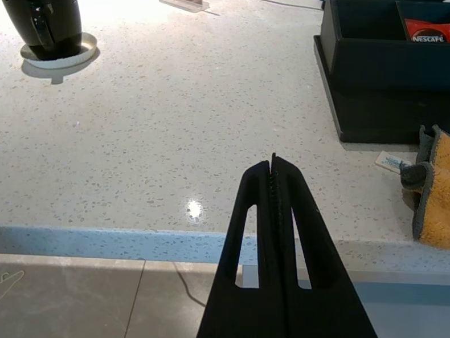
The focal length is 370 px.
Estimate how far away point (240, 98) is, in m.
0.426
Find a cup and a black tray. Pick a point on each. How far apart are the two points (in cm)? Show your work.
Cup: pixel (41, 1), depth: about 44.5 cm
Black tray: pixel (380, 117), depth: about 39.9 cm
Gap across the image: about 42.3 cm
Depth gap = 44.5 - 39.9 = 4.6 cm
Total distance = sqrt(gap across the image^2 + depth gap^2) = sqrt(42.3^2 + 4.6^2) = 42.5 cm
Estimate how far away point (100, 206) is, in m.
0.313
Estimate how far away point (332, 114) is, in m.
0.400
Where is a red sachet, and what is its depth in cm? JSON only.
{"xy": [425, 31], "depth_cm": 46.3}
